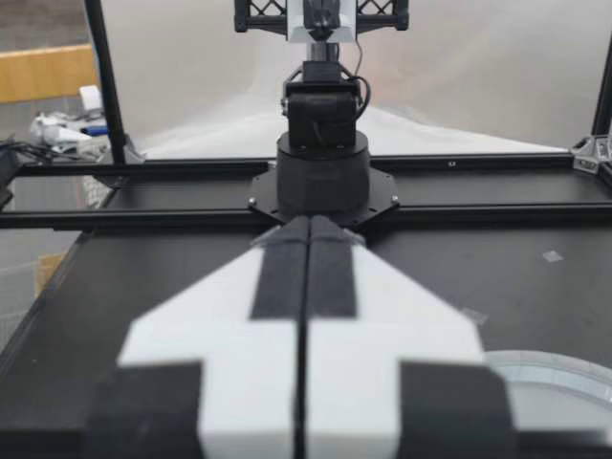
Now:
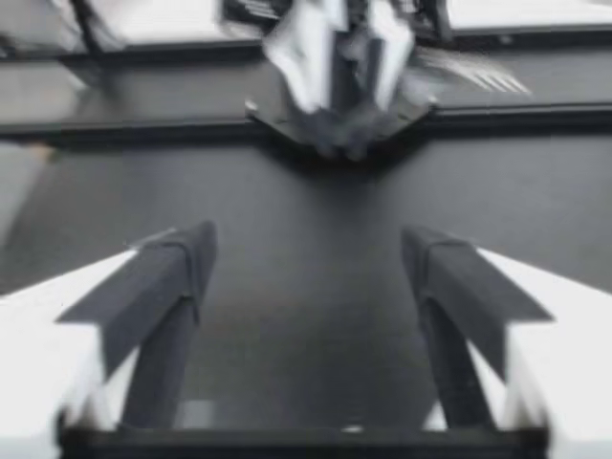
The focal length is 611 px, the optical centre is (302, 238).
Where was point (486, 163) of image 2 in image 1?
[438, 244]
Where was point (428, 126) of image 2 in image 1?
[394, 220]
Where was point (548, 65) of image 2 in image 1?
[485, 181]
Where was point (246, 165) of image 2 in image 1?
[246, 244]
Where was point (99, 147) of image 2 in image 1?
[123, 231]
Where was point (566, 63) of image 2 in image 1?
[499, 180]
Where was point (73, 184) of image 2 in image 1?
[101, 256]
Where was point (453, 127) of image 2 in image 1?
[412, 221]
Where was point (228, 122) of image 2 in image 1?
[231, 213]
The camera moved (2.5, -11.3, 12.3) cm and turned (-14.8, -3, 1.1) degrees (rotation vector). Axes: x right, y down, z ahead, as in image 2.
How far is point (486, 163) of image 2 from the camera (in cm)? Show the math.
Match in image 1: (438, 244)
Lens distortion: small
With the camera's turn undone = (438, 244) rotated by (14.8, 3, -1.1) degrees = (476, 79)
Parallax in y = 79 - 163 = -84 px
Pixels from centre = 79 - 238 = -159 px
Depth = (focal length · move down - pixels from centre · move ahead) / parallax = (611 · (-11.3) - (-159) · 12.3) / (-84) = (-6904.3 - (-1955.7)) / (-84) = -4948.6 / (-84) = 58.9 cm
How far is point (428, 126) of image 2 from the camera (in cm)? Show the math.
Match in image 1: (394, 220)
Lens distortion: small
With the camera's turn undone = (394, 220) rotated by (14.8, 3, -1.1) degrees = (430, 54)
Parallax in y = 54 - 126 = -72 px
Pixels from centre = 54 - 238 = -184 px
Depth = (focal length · move down - pixels from centre · move ahead) / parallax = (611 · (-11.3) - (-184) · 12.3) / (-72) = (-6904.3 - (-2263.2)) / (-72) = -4641.1 / (-72) = 64.5 cm
